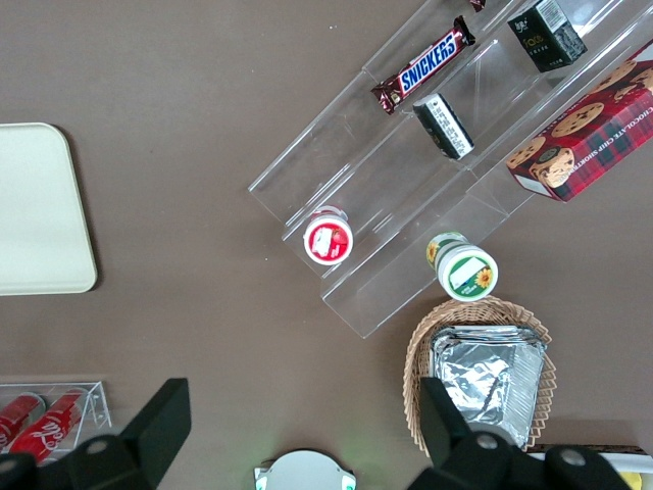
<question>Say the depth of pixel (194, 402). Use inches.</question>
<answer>~27.1 in</answer>
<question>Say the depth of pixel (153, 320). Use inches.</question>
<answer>~25.6 in</answer>
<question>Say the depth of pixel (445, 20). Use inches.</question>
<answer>~20.8 in</answer>
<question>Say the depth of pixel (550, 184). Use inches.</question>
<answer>~14.6 in</answer>
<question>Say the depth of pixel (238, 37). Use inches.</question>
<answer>~21.1 in</answer>
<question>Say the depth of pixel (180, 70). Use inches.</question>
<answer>~21.5 in</answer>
